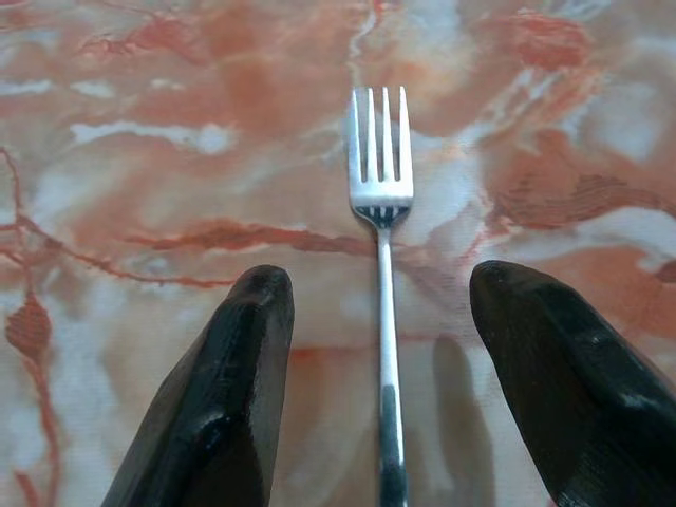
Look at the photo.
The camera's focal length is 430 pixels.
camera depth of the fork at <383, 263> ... 13.4 cm.
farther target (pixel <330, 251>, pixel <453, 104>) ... Pixel <453, 104>.
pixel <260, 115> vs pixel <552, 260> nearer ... Pixel <552, 260>.
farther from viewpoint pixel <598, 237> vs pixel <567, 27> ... Pixel <567, 27>.
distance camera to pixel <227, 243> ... 14.8 cm.
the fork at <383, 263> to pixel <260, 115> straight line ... 9.0 cm.
